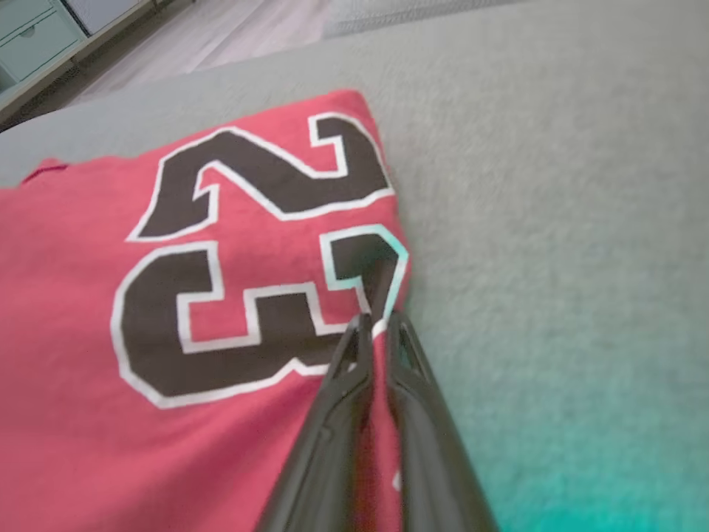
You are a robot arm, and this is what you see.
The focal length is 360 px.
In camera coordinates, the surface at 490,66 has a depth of 175 mm.
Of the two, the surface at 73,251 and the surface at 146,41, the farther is the surface at 146,41.
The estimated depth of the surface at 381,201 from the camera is 104 mm.
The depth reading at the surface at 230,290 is 97 mm.
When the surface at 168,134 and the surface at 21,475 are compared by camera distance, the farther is the surface at 168,134.
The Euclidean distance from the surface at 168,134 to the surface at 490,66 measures 186 mm.
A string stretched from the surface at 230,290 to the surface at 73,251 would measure 55 mm.
